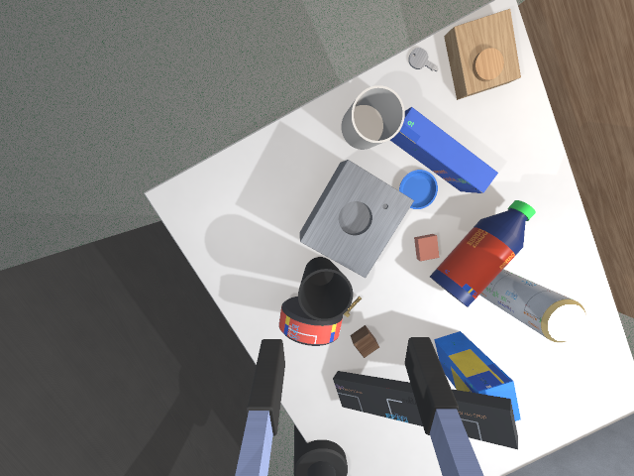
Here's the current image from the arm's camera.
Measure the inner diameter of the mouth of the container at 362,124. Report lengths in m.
0.055 metres
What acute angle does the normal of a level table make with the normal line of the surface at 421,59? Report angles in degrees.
1 degree
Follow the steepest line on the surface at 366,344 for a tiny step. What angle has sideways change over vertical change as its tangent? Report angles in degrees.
89 degrees
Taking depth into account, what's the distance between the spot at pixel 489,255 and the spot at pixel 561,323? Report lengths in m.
0.104 metres
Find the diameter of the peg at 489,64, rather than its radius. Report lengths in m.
0.037 metres
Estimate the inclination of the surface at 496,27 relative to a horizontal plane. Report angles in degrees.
0 degrees
